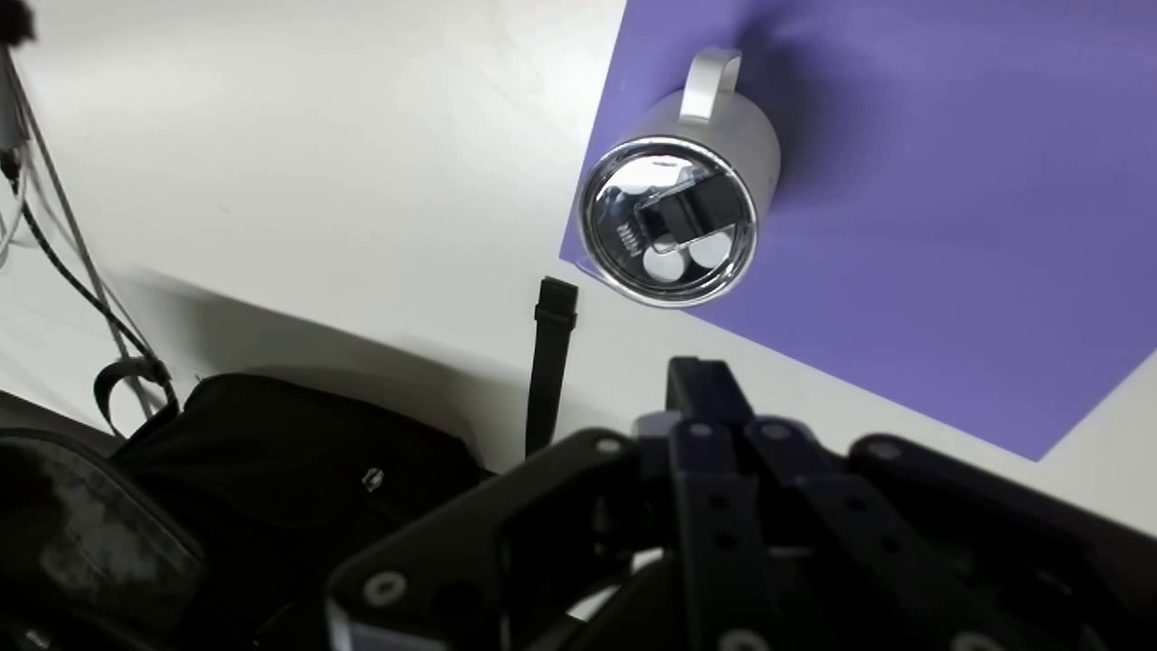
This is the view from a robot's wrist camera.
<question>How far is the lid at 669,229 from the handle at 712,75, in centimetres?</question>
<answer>about 7.0 cm</answer>
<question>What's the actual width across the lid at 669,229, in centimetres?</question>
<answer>about 8.5 cm</answer>
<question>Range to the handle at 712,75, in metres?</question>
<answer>about 0.286 m</answer>
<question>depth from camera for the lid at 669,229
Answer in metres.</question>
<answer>about 0.313 m</answer>
